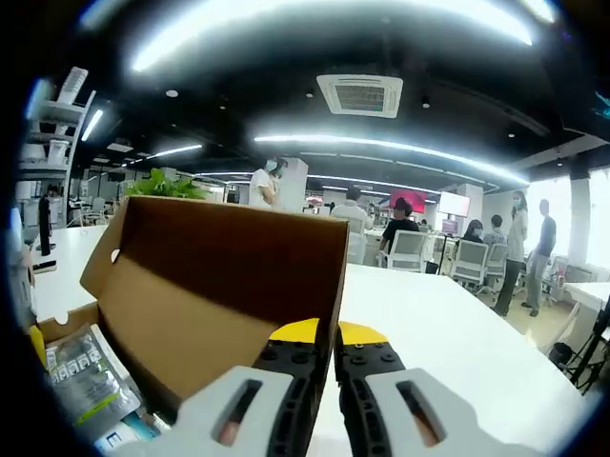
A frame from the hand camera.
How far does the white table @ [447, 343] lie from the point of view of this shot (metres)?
The camera is 0.32 metres from the white table @ [447, 343].
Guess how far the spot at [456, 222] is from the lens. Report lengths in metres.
2.89 metres or so.
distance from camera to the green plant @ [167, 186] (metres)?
Looks like 0.51 metres.
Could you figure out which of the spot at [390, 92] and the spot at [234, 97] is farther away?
The spot at [234, 97], by depth.
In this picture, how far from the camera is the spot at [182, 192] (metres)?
It's about 0.55 metres away.
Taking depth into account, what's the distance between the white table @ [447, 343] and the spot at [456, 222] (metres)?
Straight line: 3.31 metres.
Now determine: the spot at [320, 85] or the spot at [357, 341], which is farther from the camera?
the spot at [320, 85]
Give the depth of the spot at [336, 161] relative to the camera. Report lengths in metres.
4.71 metres.
